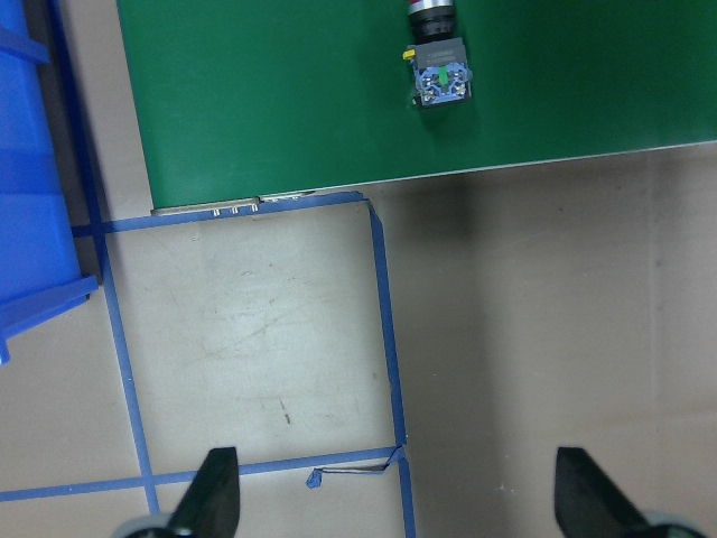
Q1. Kindly provide the distance between the surface at (85, 278) and the surface at (20, 444). Answer in inches.
A1. In the real scene, the surface at (85, 278) and the surface at (20, 444) are separated by 7.2 inches, point to point.

Q2. If I'm looking through this camera, how far away is the surface at (251, 214), in inches?
A2. The distance between the camera and the surface at (251, 214) comes out to 17.7 inches.

Q3. Let me know the depth of the surface at (20, 444). Answer in inches.
A3. The scene depth at the surface at (20, 444) is 18.9 inches.

